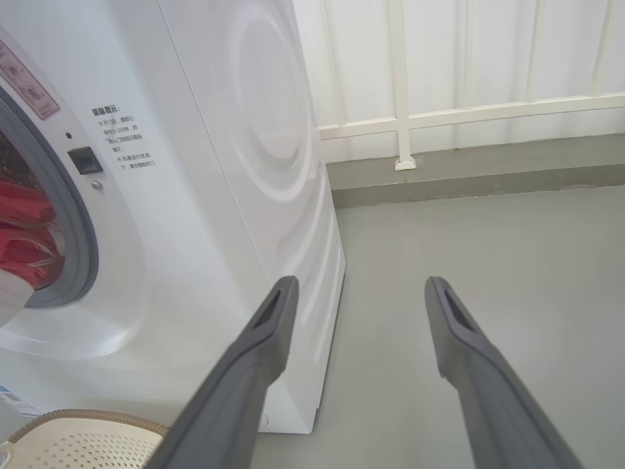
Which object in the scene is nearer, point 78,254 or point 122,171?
point 122,171

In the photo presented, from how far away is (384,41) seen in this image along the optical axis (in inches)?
42.08

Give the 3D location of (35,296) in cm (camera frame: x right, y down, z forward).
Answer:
(-34.6, 7.9, 42.5)

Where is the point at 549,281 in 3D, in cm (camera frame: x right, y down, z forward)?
(53.2, 10.4, 65.1)

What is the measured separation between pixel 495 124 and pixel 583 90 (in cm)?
28.5

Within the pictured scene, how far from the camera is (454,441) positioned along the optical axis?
0.43 meters

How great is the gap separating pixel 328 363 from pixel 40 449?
0.47 meters

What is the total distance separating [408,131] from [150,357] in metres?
1.01

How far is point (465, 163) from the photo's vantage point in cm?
110.3

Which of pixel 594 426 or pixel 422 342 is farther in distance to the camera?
pixel 422 342

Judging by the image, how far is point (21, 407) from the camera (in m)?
0.61

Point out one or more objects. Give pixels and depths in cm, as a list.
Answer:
- white railing [399,79]: 103.0 cm
- raised grey kerb [520,165]: 100.4 cm

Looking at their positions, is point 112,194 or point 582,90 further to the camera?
point 582,90

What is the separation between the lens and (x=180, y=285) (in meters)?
0.33

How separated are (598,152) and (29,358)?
1.52 meters

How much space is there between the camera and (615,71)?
914 mm

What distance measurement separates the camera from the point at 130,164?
0.27m

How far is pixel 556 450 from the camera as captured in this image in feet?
0.15
